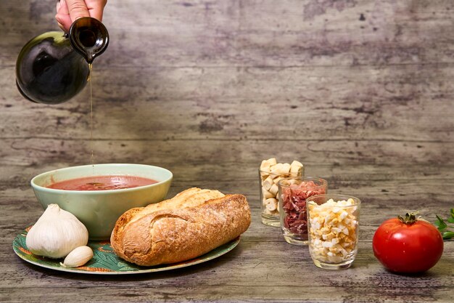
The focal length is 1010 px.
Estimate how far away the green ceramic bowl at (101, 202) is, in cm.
105.9
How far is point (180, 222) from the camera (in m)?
1.01
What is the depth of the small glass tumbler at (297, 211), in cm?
109.1
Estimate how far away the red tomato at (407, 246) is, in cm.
98.4
